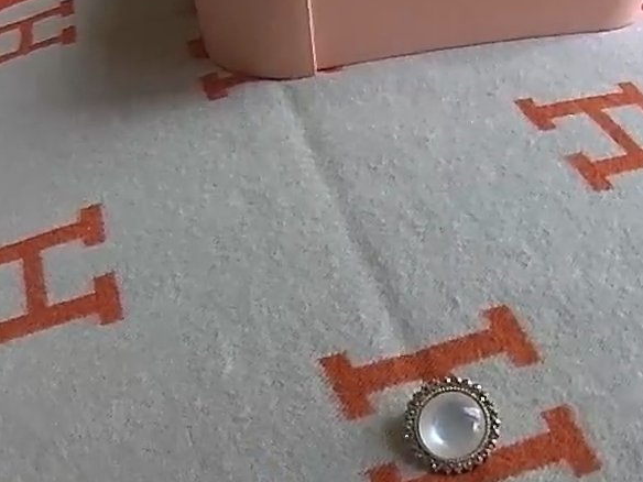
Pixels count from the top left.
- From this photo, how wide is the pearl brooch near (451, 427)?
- The pearl brooch near (451, 427) has a width of 2.0 cm.
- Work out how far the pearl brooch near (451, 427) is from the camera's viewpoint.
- From where the picture was taken, the pearl brooch near (451, 427) is about 14.1 cm away.
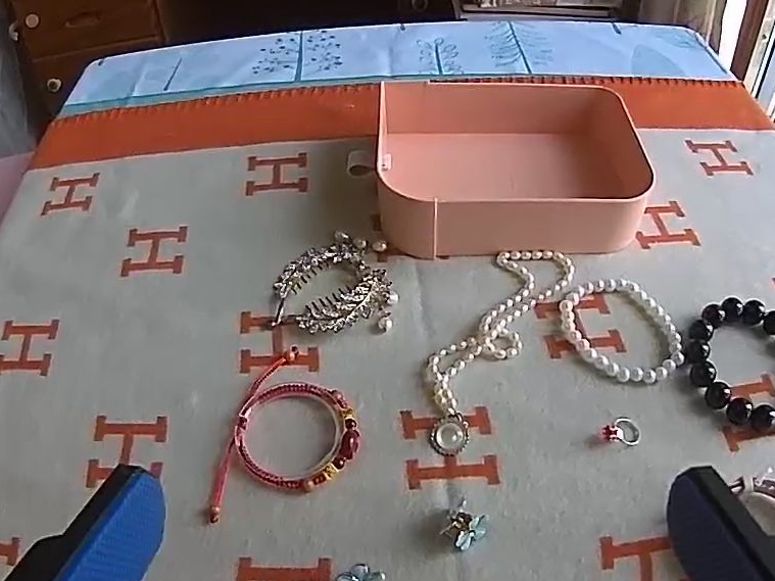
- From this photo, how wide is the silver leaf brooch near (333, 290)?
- The silver leaf brooch near (333, 290) has a width of 7.3 cm.
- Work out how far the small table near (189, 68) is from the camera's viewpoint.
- From where the picture was taken, the small table near (189, 68) is about 56.3 cm away.
